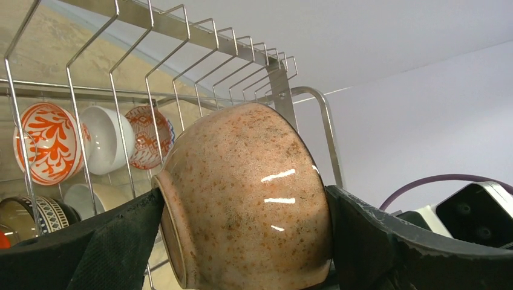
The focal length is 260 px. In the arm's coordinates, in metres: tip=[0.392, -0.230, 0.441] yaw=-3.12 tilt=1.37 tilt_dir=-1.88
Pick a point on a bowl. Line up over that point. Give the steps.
Bowl: at (48, 123)
Going straight down, the gripper lands at: (246, 191)
Offset right in the image: about 0.000 m
Offset up in the image: about 0.136 m
Image right, in the arm's axes = (cos(yaw), sin(yaw)) = (cos(-3.12), sin(-3.12)) = (-1.000, -0.022)
Image up, in the arm's axes = (-sin(yaw), cos(yaw)) = (0.022, -1.000)
Move = offset right * image right + offset up * image up = 0.000 * (-1.000, -0.022) + 0.136 * (0.022, -1.000) = (0.003, -0.136) m
Goal = tip + move = (0.392, -0.230) + (0.003, -0.136) = (0.395, -0.366) m
Length of the move = sqrt(0.003^2 + (-0.136)^2) = 0.136 m
Lined up before moving (within 0.02 m)? 0.136 >= 0.02, so no
